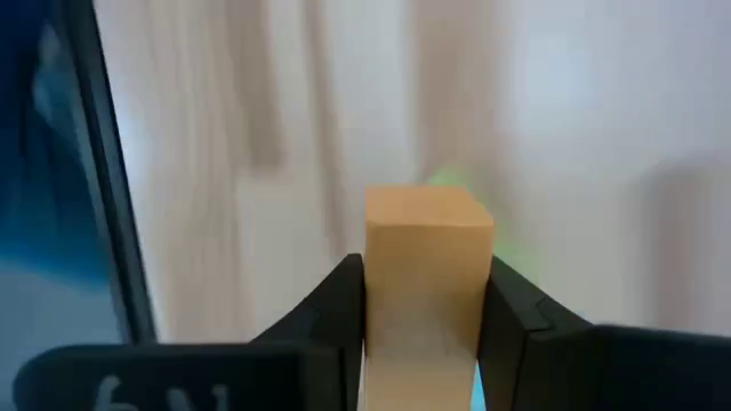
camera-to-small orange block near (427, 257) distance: 79 mm
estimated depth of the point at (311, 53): 154 mm
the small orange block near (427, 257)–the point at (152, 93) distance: 150 mm
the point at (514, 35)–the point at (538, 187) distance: 62 mm
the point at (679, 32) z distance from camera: 140 mm
